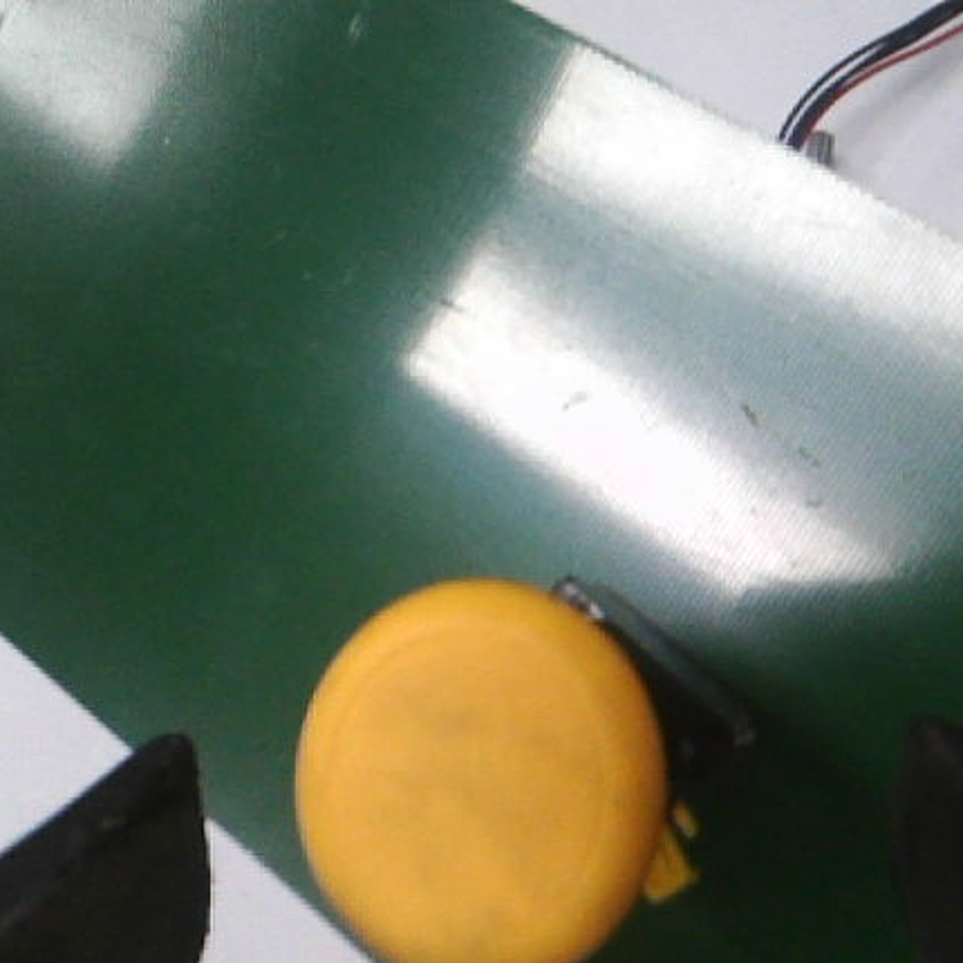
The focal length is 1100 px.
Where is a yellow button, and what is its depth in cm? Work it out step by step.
Location: (484, 760)
Edges: (296, 786), (666, 786)
Apparent size = 666 - 296 = 370 px
True size ~ 4.0 cm
Distance = focal length * true size / apparent size = 1100 * 4.0 / 370 = 11.9 cm
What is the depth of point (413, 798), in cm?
11.6
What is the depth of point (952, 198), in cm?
24.0
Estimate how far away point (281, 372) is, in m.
0.204
